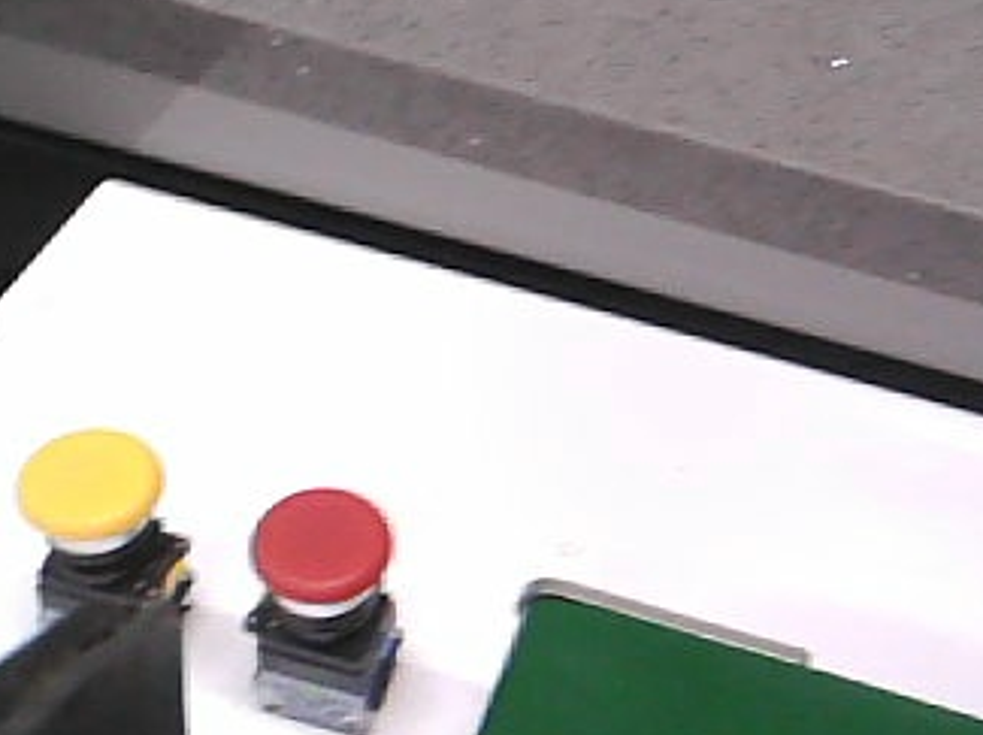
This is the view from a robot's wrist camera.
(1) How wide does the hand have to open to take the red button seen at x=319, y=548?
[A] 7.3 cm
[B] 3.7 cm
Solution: B
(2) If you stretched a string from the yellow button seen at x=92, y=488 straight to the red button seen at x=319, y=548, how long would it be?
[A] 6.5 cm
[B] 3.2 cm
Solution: A
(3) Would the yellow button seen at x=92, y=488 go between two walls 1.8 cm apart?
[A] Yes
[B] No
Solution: B
